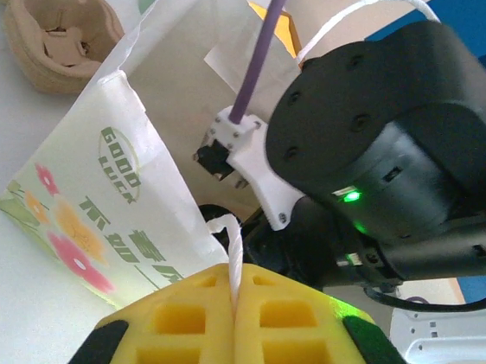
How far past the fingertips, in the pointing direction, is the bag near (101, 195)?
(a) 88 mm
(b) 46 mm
(a)
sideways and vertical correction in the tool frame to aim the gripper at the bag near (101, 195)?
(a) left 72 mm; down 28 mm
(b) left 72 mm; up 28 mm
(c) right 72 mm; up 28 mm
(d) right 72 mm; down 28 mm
(a)
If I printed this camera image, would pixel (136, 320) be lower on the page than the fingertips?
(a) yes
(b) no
(a)
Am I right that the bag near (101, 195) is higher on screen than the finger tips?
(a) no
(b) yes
(b)
